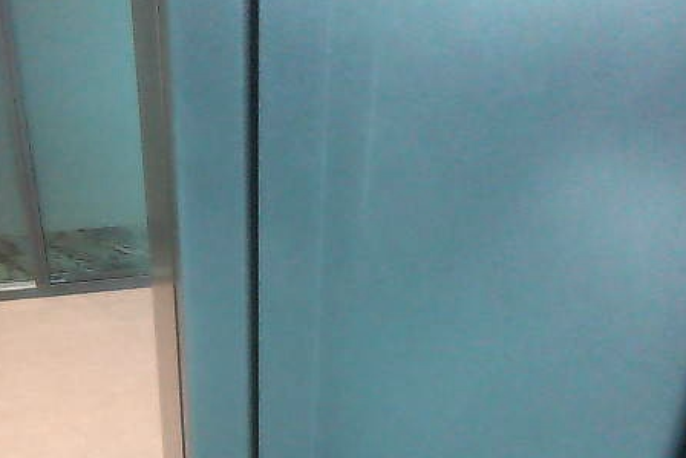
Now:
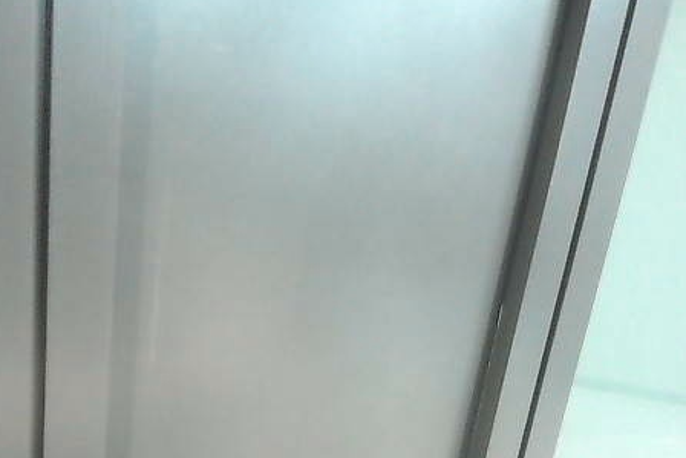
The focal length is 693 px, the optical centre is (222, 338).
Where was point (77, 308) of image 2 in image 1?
[293, 136]
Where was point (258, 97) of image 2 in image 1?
out of view
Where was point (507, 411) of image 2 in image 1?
out of view
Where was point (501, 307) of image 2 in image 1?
out of view
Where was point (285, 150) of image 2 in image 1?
out of view
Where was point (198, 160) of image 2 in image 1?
out of view
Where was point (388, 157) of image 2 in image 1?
out of view
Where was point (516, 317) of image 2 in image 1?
out of view
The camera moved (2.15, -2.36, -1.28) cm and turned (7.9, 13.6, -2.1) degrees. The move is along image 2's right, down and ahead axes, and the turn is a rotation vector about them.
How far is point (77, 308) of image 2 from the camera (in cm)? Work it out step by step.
In image 1: (293, 136)
Lens distortion: small
Without the rotation = (293, 136) rotated by (-7.9, -13.6, 2.1) degrees = (133, 236)
Shift in y = 236 - 308 = -72 px
Pixels from centre = 236 - 338 = -102 px
Depth = (focal length * move down - pixels from centre * move ahead) / shift = (693 * (-2.36) - (-102) * (-1.28)) / (-72) = (-1635.48 - 130.56) / (-72) = -1766.04 / (-72) = 24.5 cm
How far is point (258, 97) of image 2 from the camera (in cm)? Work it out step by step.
In image 1: out of view, so can't triangulate
Depth by eye ≈ 26.0 cm
